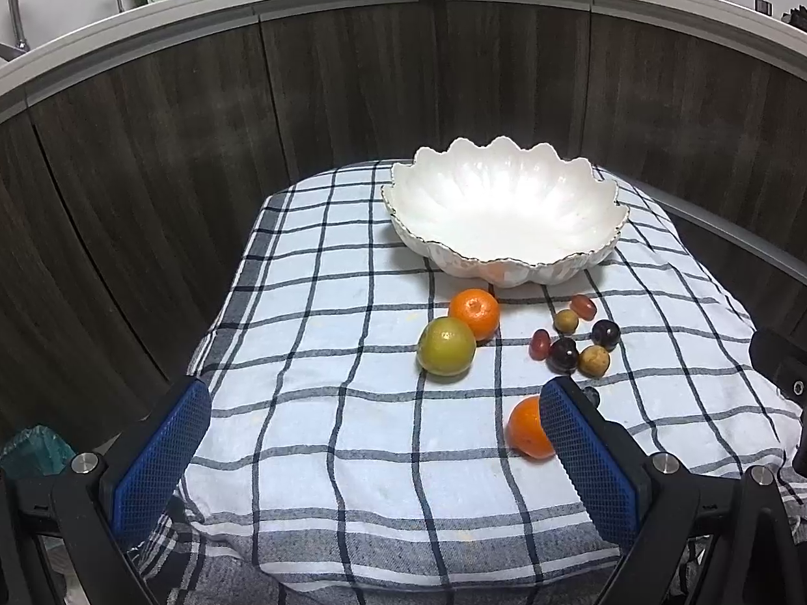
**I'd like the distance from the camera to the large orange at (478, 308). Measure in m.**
0.335

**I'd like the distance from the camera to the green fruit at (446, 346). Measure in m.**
0.297

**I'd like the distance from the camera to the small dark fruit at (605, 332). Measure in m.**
0.310

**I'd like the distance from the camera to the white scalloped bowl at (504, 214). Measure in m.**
0.498

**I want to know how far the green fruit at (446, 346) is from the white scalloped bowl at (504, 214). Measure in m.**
0.264

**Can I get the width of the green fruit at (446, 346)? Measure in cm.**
4.5

